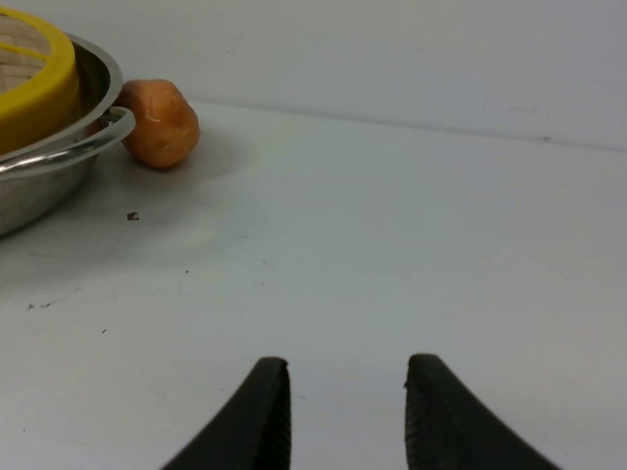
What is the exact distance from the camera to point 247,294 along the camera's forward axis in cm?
36.5

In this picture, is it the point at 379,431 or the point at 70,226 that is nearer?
the point at 379,431

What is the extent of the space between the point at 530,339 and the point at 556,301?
0.145 ft

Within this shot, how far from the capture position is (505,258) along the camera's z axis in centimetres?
41.1

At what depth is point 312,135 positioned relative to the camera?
0.544 meters

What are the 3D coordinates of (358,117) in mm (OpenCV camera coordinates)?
(44, -114, 577)

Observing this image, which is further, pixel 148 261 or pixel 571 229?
pixel 571 229

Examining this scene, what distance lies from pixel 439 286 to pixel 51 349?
0.232 meters

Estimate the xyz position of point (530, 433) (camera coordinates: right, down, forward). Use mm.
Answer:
(109, 100, 295)

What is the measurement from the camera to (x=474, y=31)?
0.515 m

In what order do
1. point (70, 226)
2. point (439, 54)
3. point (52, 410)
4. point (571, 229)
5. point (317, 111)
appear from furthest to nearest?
point (317, 111), point (439, 54), point (571, 229), point (70, 226), point (52, 410)

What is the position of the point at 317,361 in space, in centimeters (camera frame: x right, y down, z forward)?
(0.2, 7.0, 32.4)

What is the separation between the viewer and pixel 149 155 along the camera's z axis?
449 mm

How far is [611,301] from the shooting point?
1.252 feet

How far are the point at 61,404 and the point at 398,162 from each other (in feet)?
1.081

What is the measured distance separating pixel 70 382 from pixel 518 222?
0.327 m

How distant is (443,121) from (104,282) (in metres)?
0.352

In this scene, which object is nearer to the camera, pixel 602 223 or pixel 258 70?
pixel 602 223

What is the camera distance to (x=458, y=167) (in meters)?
0.514

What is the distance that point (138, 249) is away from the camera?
39.3cm

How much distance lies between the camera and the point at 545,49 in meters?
0.516

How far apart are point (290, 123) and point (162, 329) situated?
0.928ft

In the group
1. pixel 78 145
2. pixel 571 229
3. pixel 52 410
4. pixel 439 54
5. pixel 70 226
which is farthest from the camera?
pixel 439 54
